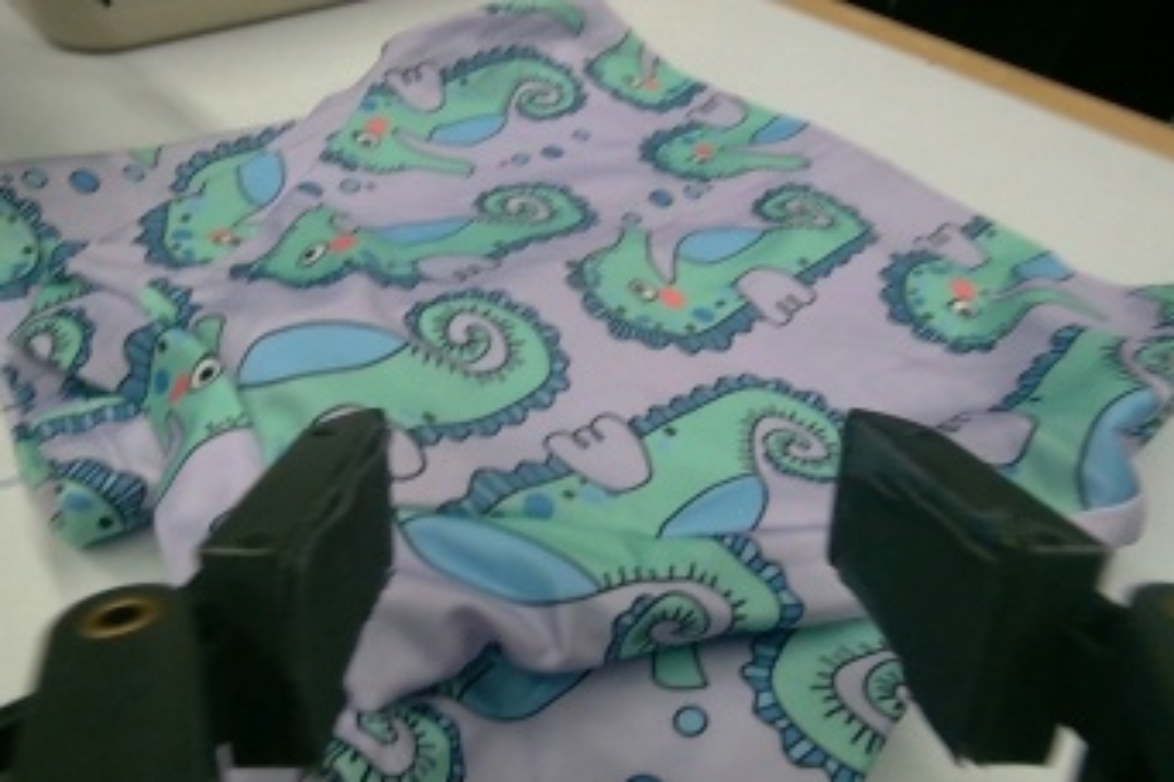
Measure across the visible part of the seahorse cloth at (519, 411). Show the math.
Real span ≈ 28.3 cm
Edge pixels: (8, 411), (1168, 411)
Span in the image = 1168 - 8 = 1160 px
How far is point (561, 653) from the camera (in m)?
0.139
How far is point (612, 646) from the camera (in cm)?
14.2
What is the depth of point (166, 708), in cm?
5.5
